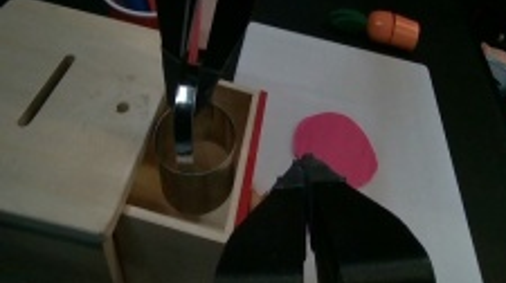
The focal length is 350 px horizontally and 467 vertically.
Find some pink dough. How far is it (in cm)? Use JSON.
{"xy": [333, 144], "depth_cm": 34.3}
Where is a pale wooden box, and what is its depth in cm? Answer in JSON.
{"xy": [68, 117], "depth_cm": 20.6}
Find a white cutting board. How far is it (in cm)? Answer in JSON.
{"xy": [462, 270], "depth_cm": 29.3}
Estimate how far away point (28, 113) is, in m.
0.206
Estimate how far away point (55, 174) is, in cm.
18.5
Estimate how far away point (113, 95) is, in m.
0.221
